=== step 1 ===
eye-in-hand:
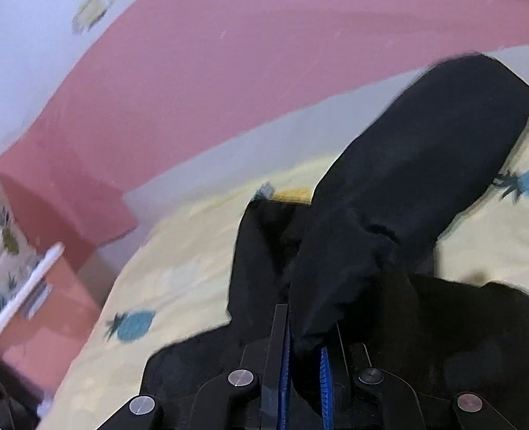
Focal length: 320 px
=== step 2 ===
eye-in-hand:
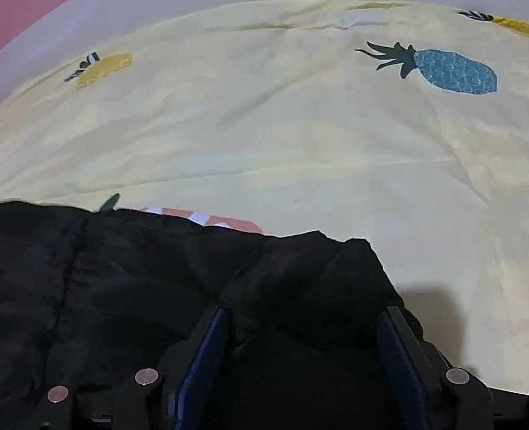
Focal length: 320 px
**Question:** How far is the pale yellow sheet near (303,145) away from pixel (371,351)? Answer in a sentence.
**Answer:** The distance separating the pale yellow sheet near (303,145) and pixel (371,351) is roughly 166mm.

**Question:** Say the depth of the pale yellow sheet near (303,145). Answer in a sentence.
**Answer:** The distance between the lens and the pale yellow sheet near (303,145) is 238mm.

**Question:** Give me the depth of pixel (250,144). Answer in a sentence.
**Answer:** The depth of pixel (250,144) is 250mm.

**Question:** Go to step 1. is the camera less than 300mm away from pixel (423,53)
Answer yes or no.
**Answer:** no

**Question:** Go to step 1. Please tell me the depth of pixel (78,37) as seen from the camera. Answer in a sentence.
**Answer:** Pixel (78,37) sits 719mm from the camera.

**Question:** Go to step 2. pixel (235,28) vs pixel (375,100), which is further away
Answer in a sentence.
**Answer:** Of the pair pixel (235,28) and pixel (375,100), the one farther out is pixel (235,28).

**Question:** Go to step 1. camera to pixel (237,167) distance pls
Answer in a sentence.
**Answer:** The z-distance from the camera to pixel (237,167) is 827mm.

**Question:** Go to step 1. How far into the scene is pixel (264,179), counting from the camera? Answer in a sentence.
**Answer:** The depth at pixel (264,179) is 812mm.

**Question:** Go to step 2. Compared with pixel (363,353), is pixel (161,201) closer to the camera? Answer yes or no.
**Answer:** no

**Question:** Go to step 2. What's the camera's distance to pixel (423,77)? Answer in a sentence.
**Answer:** Relative to the camera, pixel (423,77) sits at a depth of 288mm.

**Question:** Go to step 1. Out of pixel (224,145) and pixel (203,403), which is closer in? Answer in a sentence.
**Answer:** Comparing pixel (224,145) and pixel (203,403), the smaller distance from the camera belongs to pixel (203,403).

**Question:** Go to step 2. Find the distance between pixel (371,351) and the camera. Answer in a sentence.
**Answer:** The depth of pixel (371,351) is 109mm.

